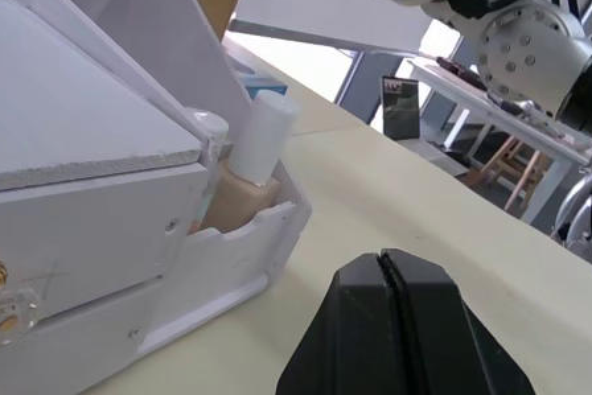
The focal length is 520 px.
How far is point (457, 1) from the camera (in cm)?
30.4
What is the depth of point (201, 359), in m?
0.26
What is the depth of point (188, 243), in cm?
22.9
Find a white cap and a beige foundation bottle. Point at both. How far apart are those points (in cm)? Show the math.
White cap: at (262, 139), depth ≈ 26.8 cm
Beige foundation bottle: at (247, 188), depth ≈ 27.5 cm
Gap in the image plane ≈ 2.6 cm
Depth gap = 27.5 - 26.8 = 0.7 cm
Straight-line distance = sqrt(gap in the image plane^2 + depth gap^2) = sqrt(2.6^2 + 0.7^2) = 2.7 cm
